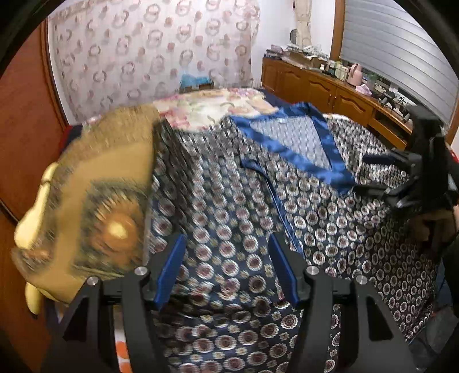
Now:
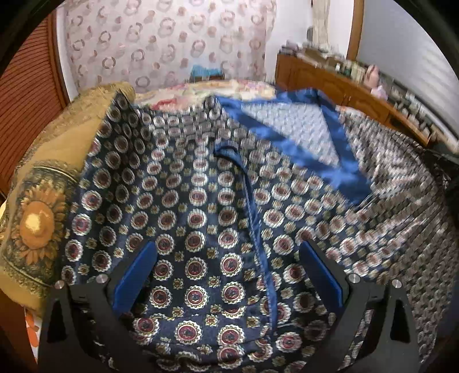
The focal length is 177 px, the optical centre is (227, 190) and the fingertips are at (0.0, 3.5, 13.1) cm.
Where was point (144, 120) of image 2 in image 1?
[177, 140]
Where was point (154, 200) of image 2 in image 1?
[207, 203]
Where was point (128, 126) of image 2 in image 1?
[175, 147]
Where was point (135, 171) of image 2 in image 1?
[185, 183]
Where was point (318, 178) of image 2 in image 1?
[316, 178]
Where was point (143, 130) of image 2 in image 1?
[182, 149]
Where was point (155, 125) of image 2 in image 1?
[185, 143]
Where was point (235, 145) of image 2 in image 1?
[254, 158]
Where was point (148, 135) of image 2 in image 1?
[186, 153]
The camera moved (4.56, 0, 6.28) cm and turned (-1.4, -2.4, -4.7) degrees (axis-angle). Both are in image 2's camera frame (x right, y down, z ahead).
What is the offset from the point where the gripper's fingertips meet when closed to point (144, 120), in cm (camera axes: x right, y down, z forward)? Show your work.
Match in image 1: (177, 140)
Lens distortion: too large to triangulate
Depth by eye ≈ 19.1 cm
Right of the camera ≈ -10.4 cm
Down from the camera ≈ -8.7 cm
From the fingertips = (right, down, depth) - fingertips = (-10.4, -8.7, 19.1) - (0.0, 3.5, 13.1) = (-10.4, -12.2, 6.0) cm
Between the fingers? no
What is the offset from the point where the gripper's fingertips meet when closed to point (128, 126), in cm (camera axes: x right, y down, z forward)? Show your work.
Match in image 1: (175, 147)
Lens distortion: too large to triangulate
Depth by eye ≈ 14.6 cm
Right of the camera ≈ -9.9 cm
Down from the camera ≈ -6.4 cm
From the fingertips = (right, down, depth) - fingertips = (-9.9, -6.4, 14.6) - (0.0, 3.5, 13.1) = (-9.9, -9.9, 1.5) cm
Between the fingers? no
